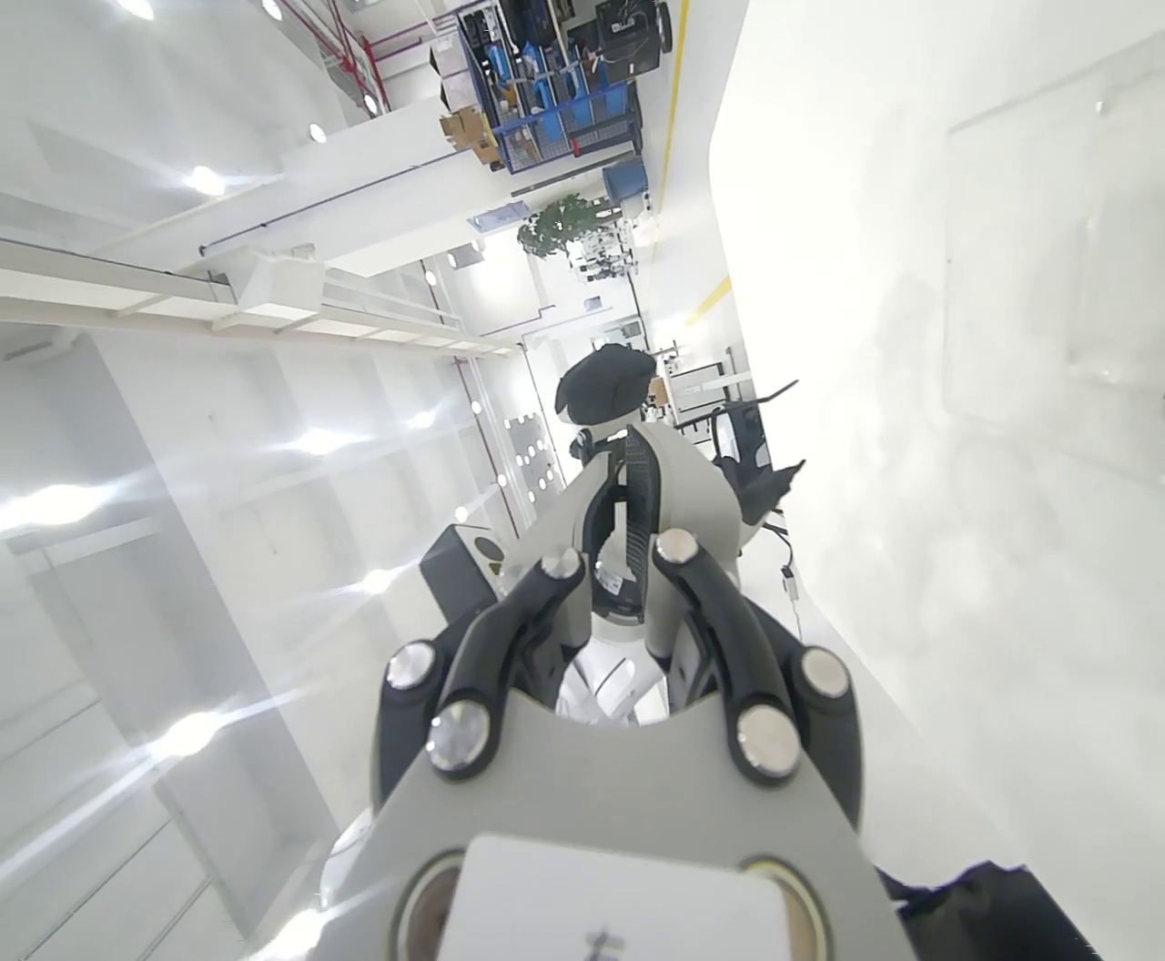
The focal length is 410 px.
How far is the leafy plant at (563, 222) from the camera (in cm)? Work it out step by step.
True size ≈ 108.5 cm
Endpoints: (524, 249), (591, 205)
Size in the image = sqrt((591 - 524)^2 + (249 - 205)^2) = 80 px
Distance from the camera = focal length * true size / size in the image = 410 * 108.5 / 80 = 556.1 cm
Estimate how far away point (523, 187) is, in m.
4.537
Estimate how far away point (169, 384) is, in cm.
370.6
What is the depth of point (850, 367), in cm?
28.9
